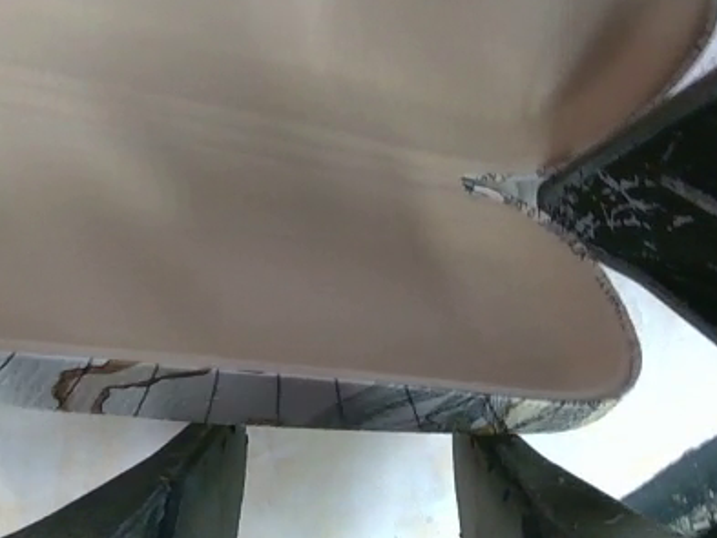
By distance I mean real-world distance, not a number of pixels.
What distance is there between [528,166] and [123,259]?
0.275ft

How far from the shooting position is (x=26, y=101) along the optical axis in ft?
0.414

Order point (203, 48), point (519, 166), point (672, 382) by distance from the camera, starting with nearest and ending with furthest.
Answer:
1. point (203, 48)
2. point (519, 166)
3. point (672, 382)

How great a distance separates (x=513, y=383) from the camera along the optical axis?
110 mm

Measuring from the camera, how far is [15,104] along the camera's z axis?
0.125 m

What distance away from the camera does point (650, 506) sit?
0.648 feet

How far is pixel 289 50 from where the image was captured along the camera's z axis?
13.1 centimetres

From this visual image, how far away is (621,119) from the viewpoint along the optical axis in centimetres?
13.6

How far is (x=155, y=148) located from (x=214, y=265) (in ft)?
0.101

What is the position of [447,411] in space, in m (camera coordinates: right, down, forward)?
(0.014, 0.022, 0.109)

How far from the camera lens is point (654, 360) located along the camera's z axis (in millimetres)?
184

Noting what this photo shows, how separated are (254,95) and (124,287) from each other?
49mm

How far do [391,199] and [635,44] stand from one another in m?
0.050

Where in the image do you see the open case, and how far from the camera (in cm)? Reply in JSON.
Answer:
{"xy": [208, 199], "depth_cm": 12.7}

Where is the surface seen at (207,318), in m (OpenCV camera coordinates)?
(-0.022, 0.007, 0.105)

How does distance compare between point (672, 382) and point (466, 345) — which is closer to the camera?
point (466, 345)

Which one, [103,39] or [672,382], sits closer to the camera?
[103,39]

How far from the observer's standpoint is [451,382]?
107 millimetres
